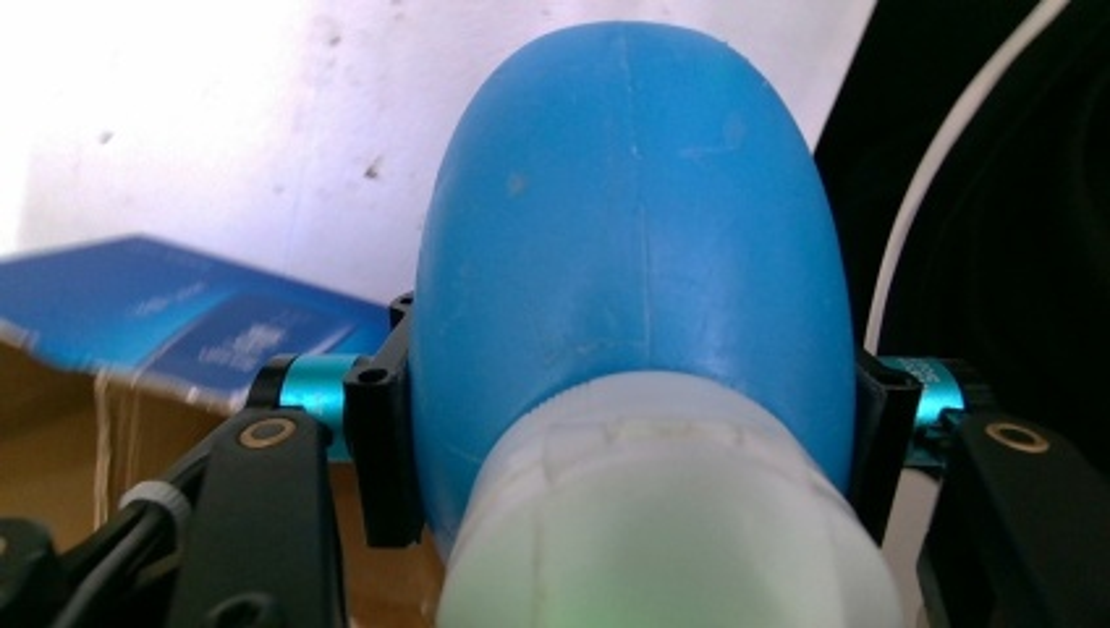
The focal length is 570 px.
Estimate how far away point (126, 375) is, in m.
0.20
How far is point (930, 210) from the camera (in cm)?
43.2
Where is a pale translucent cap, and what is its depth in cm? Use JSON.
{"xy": [661, 516], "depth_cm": 5.3}
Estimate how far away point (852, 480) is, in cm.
8.5
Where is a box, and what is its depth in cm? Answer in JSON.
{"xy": [145, 325], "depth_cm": 24.0}
